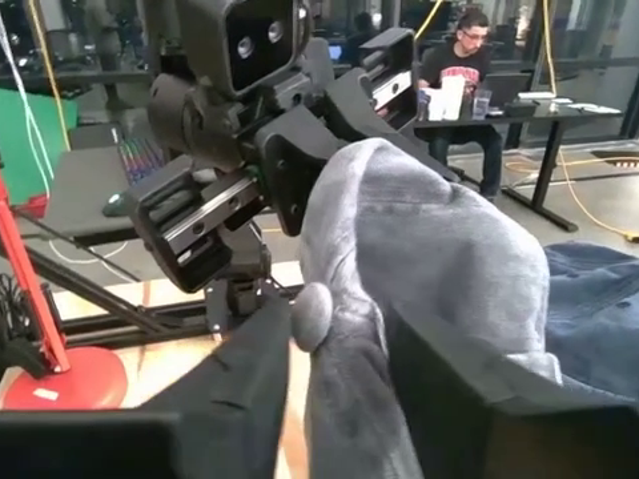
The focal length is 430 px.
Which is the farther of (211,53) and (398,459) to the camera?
(211,53)

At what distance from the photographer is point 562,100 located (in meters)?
2.856

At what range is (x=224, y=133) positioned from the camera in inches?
8.30

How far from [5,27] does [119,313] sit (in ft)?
11.694

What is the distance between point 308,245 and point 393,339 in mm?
44

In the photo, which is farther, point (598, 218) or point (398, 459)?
point (598, 218)

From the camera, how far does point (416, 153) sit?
172 mm

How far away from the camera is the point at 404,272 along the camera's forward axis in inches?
5.70

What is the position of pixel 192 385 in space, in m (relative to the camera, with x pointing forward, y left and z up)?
(0.062, 0.019, -0.021)

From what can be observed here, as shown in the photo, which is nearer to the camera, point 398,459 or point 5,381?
point 398,459

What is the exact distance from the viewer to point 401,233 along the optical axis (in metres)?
0.146

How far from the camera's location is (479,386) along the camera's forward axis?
64 mm

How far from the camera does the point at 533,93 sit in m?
2.881

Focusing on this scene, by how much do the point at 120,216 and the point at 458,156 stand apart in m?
3.648

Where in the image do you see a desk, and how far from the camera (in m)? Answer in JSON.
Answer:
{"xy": [521, 115], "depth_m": 2.577}

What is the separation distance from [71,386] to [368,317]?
1.922 ft

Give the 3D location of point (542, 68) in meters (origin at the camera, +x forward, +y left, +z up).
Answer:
(3.802, -1.941, 1.493)

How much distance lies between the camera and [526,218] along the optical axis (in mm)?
3284

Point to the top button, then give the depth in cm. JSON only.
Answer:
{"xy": [312, 314], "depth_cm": 11.3}
